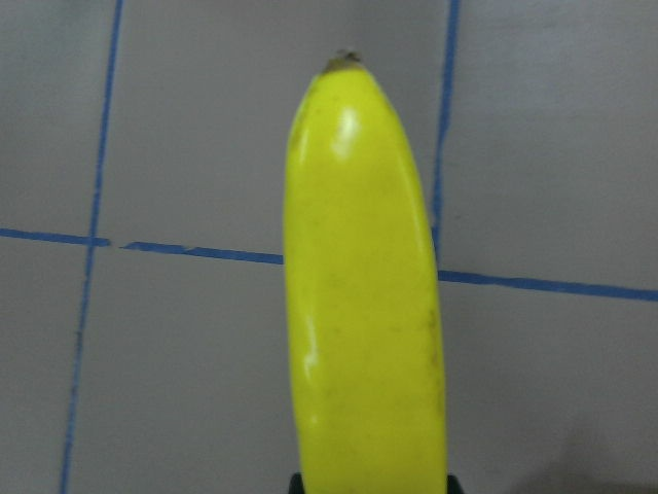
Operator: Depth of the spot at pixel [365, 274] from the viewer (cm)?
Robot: 11.9 cm
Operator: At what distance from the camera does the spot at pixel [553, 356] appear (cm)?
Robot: 41.9 cm
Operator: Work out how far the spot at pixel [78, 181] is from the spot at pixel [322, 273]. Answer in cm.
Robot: 55.3 cm
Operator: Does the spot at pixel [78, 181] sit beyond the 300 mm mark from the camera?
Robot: yep
